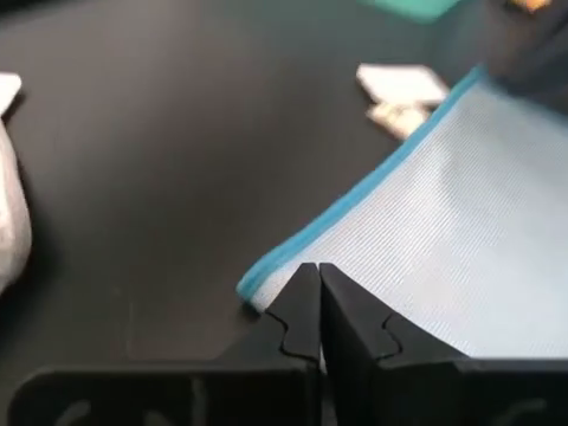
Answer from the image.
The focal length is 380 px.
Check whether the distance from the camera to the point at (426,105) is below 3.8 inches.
no

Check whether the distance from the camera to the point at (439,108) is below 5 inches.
no

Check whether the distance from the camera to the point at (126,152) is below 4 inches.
no

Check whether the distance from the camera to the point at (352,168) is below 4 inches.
no

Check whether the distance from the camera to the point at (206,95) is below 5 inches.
no

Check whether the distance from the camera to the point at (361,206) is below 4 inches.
no

